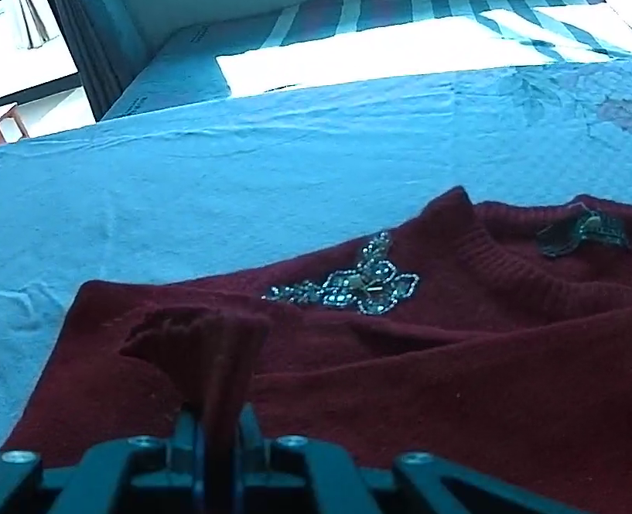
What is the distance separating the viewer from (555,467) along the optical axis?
0.15 m

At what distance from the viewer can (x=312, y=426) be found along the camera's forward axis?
16.6cm

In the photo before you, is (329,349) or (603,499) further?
(329,349)

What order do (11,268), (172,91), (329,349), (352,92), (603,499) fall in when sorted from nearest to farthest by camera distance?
(603,499)
(329,349)
(11,268)
(352,92)
(172,91)

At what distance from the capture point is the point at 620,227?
0.777ft

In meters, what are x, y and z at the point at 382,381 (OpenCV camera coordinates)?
(0.021, 0.037, 0.172)

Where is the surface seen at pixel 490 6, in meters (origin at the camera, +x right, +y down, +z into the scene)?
(0.465, -0.630, 1.329)

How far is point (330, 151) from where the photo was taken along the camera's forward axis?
364mm

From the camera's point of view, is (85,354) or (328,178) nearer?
(85,354)

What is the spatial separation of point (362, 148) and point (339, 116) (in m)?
0.06

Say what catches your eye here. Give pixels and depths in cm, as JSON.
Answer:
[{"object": "sweater", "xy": [539, 373], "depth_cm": 16.6}]

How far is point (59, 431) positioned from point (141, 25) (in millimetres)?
1913

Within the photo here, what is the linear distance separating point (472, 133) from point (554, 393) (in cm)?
22.1

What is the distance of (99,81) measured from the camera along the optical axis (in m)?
1.81

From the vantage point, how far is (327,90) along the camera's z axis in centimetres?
44.6

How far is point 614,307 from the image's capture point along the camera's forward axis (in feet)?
0.65

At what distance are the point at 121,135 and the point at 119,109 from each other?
2.990 feet

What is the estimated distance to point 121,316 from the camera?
0.800ft
